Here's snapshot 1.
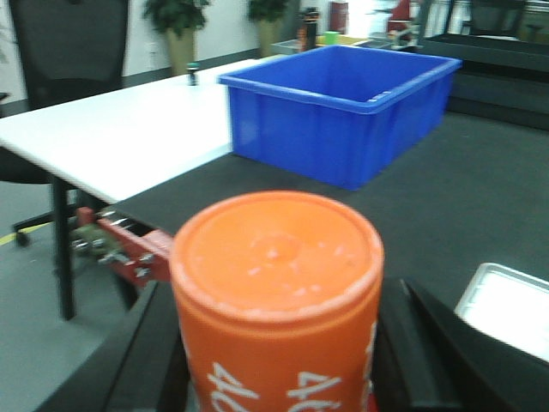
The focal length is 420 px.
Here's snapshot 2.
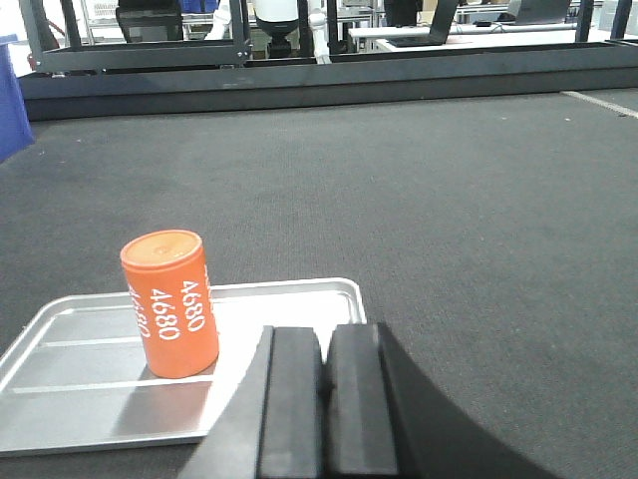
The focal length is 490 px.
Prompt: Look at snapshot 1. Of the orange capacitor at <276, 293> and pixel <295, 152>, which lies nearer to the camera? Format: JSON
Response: {"value": "orange capacitor at <276, 293>"}

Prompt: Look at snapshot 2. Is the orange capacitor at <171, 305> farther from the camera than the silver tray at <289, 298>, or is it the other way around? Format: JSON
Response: {"value": "silver tray"}

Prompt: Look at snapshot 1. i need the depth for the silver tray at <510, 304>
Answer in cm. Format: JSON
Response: {"value_cm": 54.3}

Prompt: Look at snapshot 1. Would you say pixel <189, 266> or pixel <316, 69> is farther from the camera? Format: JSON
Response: {"value": "pixel <316, 69>"}

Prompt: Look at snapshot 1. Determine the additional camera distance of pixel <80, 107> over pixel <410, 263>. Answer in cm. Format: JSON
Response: {"value_cm": 72.5}

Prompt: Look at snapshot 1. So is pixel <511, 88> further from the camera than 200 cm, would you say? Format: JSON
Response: {"value": false}

